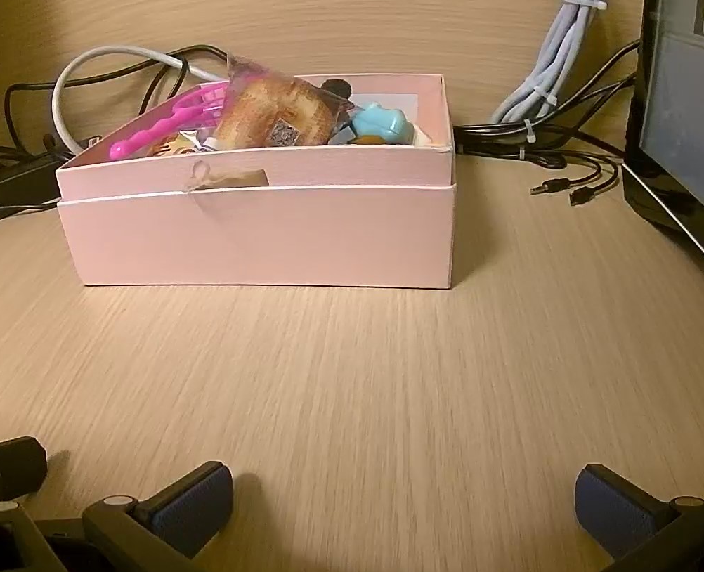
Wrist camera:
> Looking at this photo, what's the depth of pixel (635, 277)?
9.4 inches.
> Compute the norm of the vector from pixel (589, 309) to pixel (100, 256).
9.2 inches.
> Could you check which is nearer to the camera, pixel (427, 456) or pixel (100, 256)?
Pixel (427, 456).
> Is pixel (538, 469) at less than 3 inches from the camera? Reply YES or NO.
NO.
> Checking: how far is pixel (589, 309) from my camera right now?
8.6 inches.
